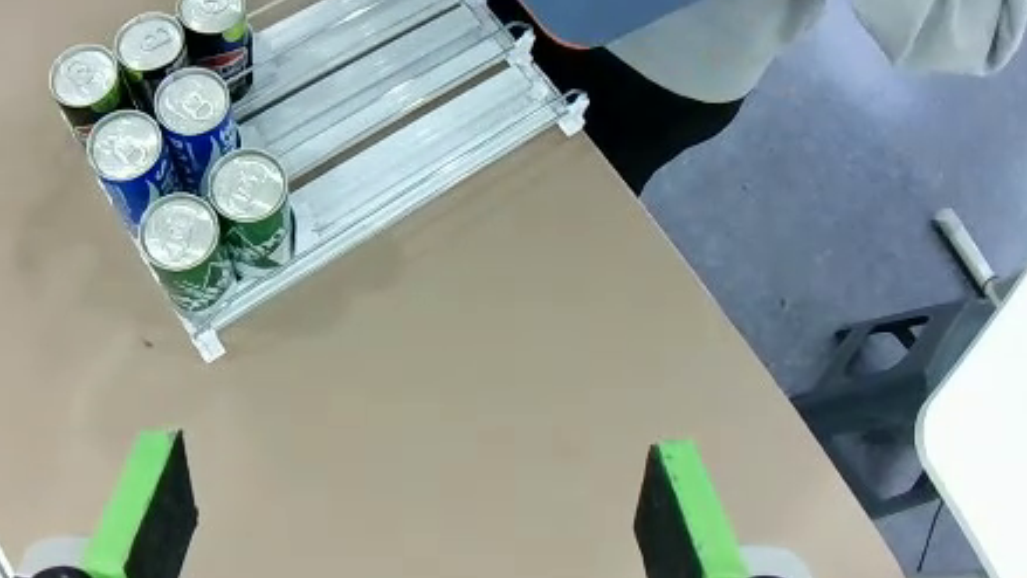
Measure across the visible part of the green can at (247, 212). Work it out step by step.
True size ~ 4.5 cm
Endpoints: (222, 221), (288, 198)
Size in the image = sqrt((288 - 222)**2 + (221 - 198)**2) = 70 px
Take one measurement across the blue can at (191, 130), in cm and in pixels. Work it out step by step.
True size ~ 4.5 cm
Endpoints: (166, 140), (230, 116)
Size in the image = sqrt((230 - 166)**2 + (140 - 116)**2) = 68 px
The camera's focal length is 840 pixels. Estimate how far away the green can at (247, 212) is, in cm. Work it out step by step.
Distance = focal length * true size / size in the image = 840 * 4.5 / 70 = 54.0 cm
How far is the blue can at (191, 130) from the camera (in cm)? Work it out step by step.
Distance = focal length * true size / size in the image = 840 * 4.5 / 68 = 55.6 cm
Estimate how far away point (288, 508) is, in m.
0.599
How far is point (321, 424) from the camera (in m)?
0.623
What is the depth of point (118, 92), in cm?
57.6
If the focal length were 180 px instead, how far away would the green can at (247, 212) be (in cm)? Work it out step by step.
Distance = focal length * true size / size in the image = 180 * 4.5 / 70 = 11.6 cm
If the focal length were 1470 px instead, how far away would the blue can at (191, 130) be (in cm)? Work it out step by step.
Distance = focal length * true size / size in the image = 1470 * 4.5 / 68 = 97.3 cm
